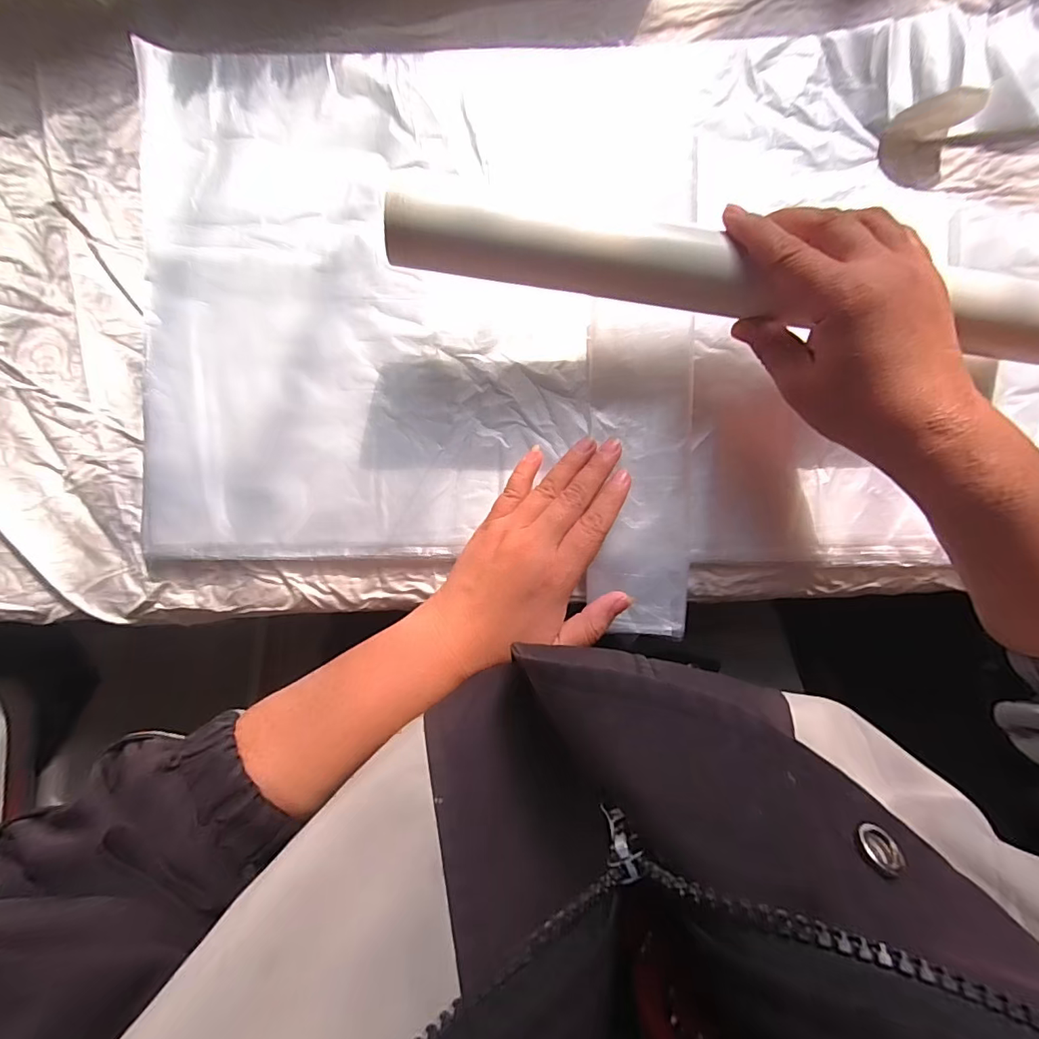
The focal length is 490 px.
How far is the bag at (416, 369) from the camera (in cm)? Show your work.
Edge pixels: (618, 55), (618, 632)
True size ≈ 35.8 cm
Size in pixels = 632 - 55 = 577 px
Distance = focal length · true size / size in pixels = 490 · 35.8 / 577 = 30.4 cm
